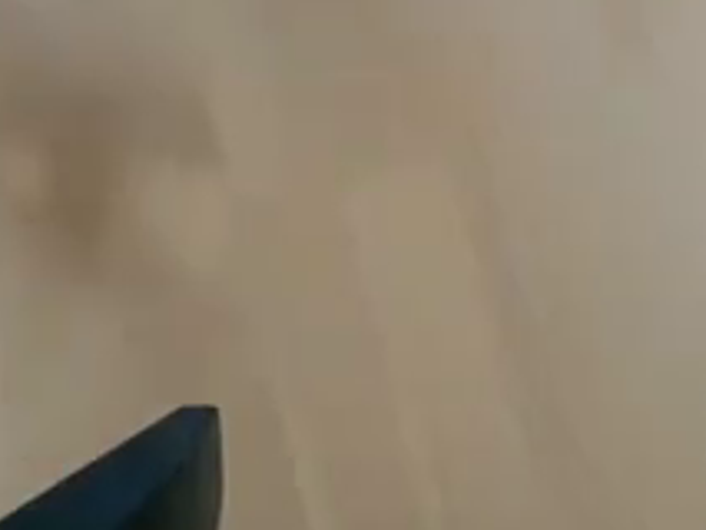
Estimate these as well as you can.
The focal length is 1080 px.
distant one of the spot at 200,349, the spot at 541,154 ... spot at 541,154
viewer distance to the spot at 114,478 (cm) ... 9
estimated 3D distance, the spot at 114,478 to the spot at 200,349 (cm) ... 12
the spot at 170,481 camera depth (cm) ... 9
